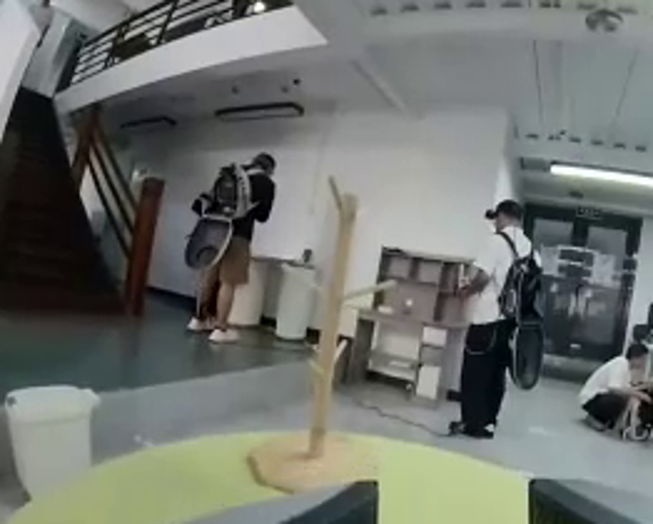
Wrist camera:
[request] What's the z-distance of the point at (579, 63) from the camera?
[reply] 2.419 m
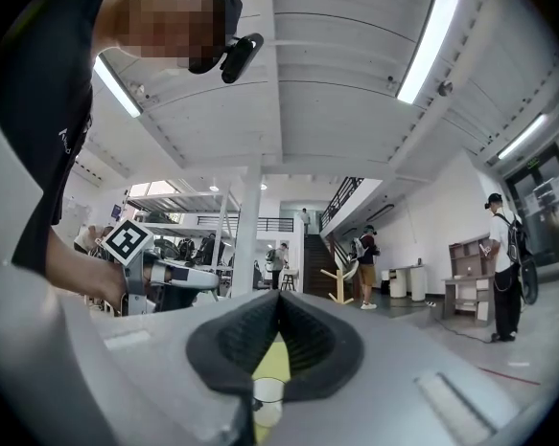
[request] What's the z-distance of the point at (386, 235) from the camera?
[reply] 4.055 m
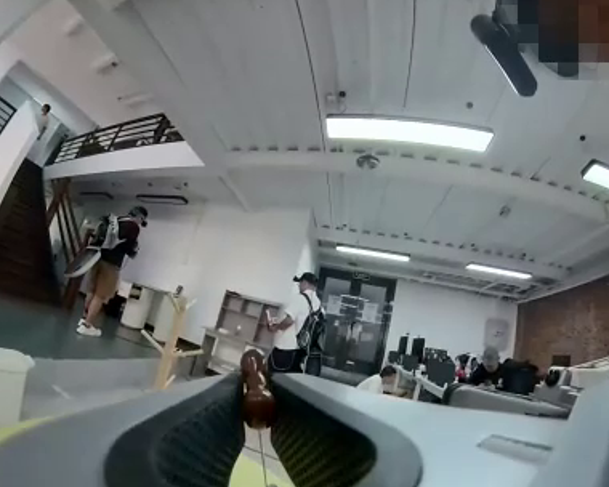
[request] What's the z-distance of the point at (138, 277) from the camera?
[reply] 3.980 m
